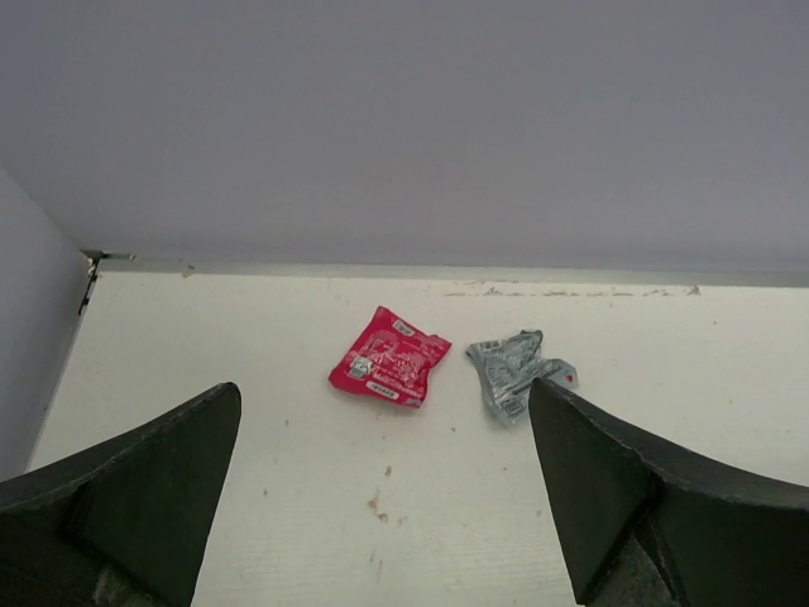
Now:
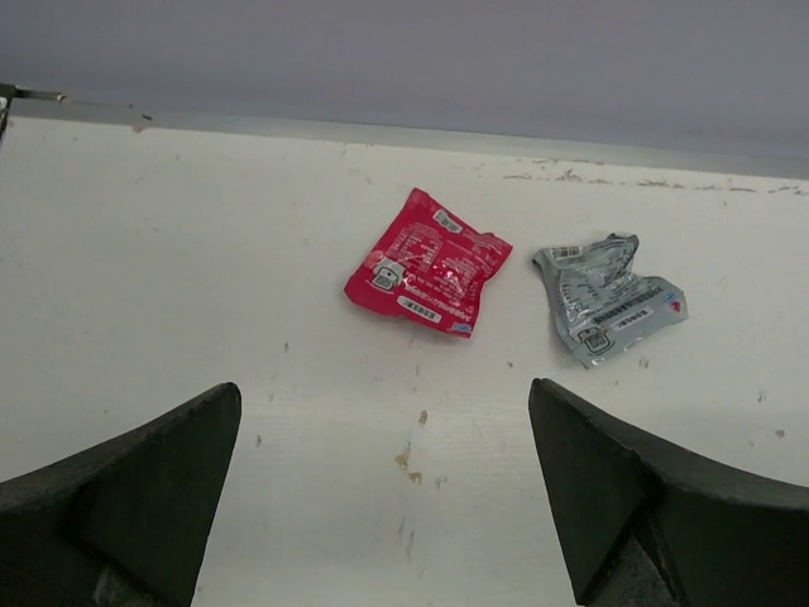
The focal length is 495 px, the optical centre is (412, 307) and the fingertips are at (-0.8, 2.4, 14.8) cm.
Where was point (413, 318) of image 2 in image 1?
[378, 396]
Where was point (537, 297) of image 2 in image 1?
[472, 379]
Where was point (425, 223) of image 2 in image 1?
[387, 330]
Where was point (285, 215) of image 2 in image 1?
[286, 329]
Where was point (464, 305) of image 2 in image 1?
[416, 386]
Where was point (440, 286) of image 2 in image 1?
[398, 373]
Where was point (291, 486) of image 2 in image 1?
[288, 527]
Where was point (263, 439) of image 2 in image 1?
[268, 491]
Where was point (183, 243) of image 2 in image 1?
[213, 352]
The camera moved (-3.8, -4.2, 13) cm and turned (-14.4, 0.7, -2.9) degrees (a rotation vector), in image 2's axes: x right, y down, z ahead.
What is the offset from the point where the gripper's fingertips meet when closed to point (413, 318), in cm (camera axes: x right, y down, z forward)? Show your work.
Same point in image 1: (378, 396)
Lens distortion: small
Corrected for the turn = (378, 396) rotated by (14.4, -0.7, 2.9) degrees = (371, 269)
Disparity in y = 269 - 318 = -49 px
Pixels from centre = 269 - 307 = -38 px
Depth = (focal length × move down - pixels from centre × move ahead) / disparity = (495 × (-4.2) - (-38) × 13) / (-49) = (-2079 - (-494)) / (-49) = -1585 / (-49) = 32.3 cm
Right of the camera = (x - centre x) × depth / focal length = (413 - 412) × 32.3 / 495 = 0.1 cm
Down from the camera = (y - centre y) × depth / focal length = (318 - 307) × 32.3 / 495 = 0.7 cm
From the fingertips = (right, down, depth) - fingertips = (0.1, 0.7, 32.3) - (-0.8, 2.4, 14.8) = (0.9, -1.7, 17.5) cm
Would the fingertips close on that exact spot? no
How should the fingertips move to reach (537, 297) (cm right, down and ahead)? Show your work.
Same point in image 1: (472, 379)
Lens distortion: small
Corrected for the turn = (472, 379) rotated by (14.4, -0.7, 2.9) degrees = (465, 257)
Disparity in x = 465 - 537 = -72 px
Pixels from centre = 465 - 412 = 53 px
Depth = (focal length × move right - pixels from centre × move ahead) / disparity = (495 × (-3.8) - 53 × 13) / (-72) = (-1881 - 689) / (-72) = -2570 / (-72) = 35.7 cm
Right of the camera = (x - centre x) × depth / focal length = (537 - 412) × 35.7 / 495 = 9.0 cm
Down from the camera = (y - centre y) × depth / focal length = (297 - 307) × 35.7 / 495 = -0.7 cm
From the fingertips = (right, down, depth) - fingertips = (9.0, -0.7, 35.7) - (-0.8, 2.4, 14.8) = (9.8, -3.1, 20.9) cm
Would the fingertips close on that exact spot? no
